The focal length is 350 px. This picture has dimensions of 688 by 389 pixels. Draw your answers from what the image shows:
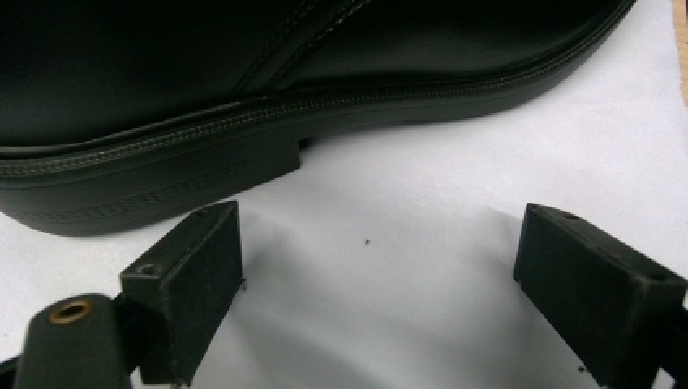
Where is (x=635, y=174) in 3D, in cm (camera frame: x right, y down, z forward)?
(11.1, -0.8, 13.4)

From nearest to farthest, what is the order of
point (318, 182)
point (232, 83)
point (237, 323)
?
point (232, 83) → point (237, 323) → point (318, 182)

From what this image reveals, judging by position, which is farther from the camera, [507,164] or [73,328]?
[507,164]

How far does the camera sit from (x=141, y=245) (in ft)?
0.35

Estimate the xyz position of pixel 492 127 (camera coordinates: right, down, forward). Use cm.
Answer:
(6.1, -2.7, 14.3)

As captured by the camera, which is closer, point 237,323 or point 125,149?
point 125,149

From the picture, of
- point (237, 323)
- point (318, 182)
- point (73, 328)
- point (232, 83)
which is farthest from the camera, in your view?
point (318, 182)

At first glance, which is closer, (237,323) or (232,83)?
(232,83)

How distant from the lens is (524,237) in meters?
0.09

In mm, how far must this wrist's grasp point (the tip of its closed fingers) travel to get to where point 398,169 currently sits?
31

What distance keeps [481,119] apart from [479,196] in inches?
1.39

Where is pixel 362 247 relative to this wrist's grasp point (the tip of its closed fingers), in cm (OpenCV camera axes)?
(-0.2, 1.2, 1.1)

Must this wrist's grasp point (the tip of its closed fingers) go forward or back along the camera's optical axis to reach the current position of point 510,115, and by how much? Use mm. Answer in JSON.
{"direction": "forward", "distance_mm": 33}

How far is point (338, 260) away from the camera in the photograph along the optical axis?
0.397ft

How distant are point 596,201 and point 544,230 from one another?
2.59 inches

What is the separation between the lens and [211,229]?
3.07 inches

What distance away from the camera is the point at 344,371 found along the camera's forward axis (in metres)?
0.11

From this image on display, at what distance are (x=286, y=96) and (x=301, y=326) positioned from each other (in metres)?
0.07

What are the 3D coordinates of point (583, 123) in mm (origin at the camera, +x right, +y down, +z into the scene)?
(99, -29, 144)

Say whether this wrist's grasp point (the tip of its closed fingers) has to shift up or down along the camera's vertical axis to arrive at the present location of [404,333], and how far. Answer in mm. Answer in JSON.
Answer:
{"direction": "down", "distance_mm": 37}

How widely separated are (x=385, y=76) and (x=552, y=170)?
0.08 meters

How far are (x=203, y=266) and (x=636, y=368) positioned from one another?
0.08 m

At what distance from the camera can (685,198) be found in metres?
0.13

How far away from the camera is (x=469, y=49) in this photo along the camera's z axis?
114 mm

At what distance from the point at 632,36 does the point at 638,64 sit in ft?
0.06

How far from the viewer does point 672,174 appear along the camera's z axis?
0.13 m

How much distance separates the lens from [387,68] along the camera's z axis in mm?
107
